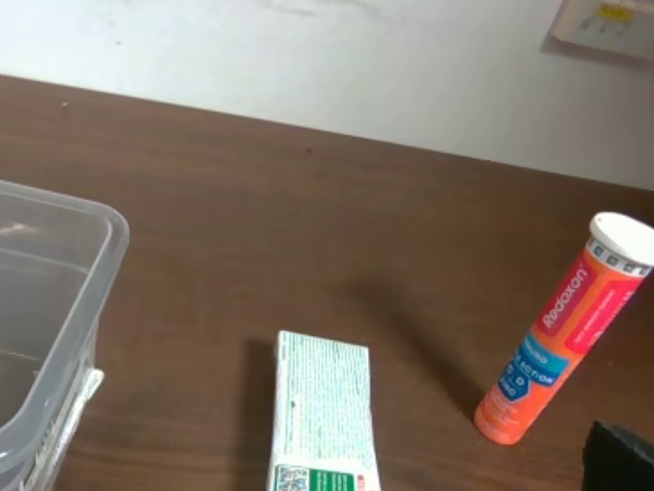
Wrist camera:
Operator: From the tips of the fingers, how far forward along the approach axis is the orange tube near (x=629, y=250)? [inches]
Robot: ~5.9 in
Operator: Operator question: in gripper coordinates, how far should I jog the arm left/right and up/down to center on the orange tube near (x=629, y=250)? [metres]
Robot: 0.156 m to the right, then 0.029 m down
